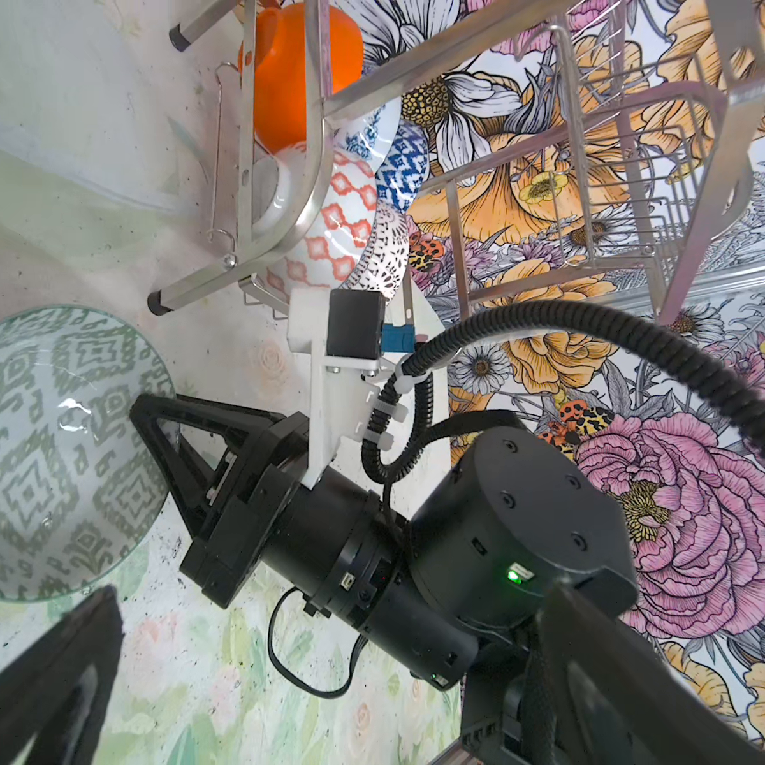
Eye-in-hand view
How far left or right should I steer the arm to line up with the bowl at x=29, y=457? Give it in cm. Round it. Format: JSON Positive means right.
Answer:
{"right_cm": -15}
Determine the axial distance between the fingertips and the bowl at x=29, y=457. Give it in cm. Round it. Format: JSON
Answer:
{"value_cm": 11}
